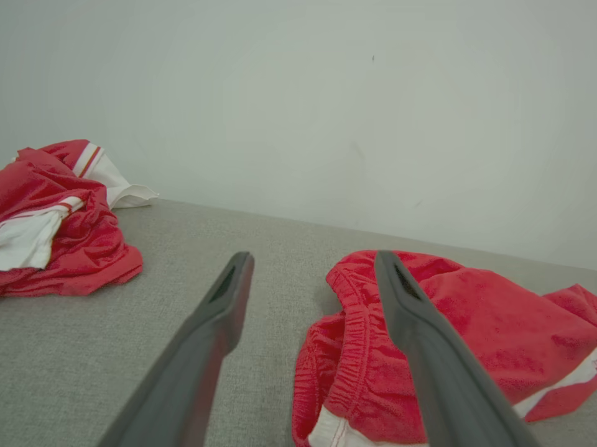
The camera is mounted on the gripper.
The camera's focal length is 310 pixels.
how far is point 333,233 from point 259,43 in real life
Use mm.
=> 346 millimeters
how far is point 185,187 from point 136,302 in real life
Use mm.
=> 412 millimeters
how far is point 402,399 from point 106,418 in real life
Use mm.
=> 160 millimeters
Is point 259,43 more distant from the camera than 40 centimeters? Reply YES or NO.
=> YES
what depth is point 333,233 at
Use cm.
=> 40.9 centimeters
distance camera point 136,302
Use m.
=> 0.241 meters
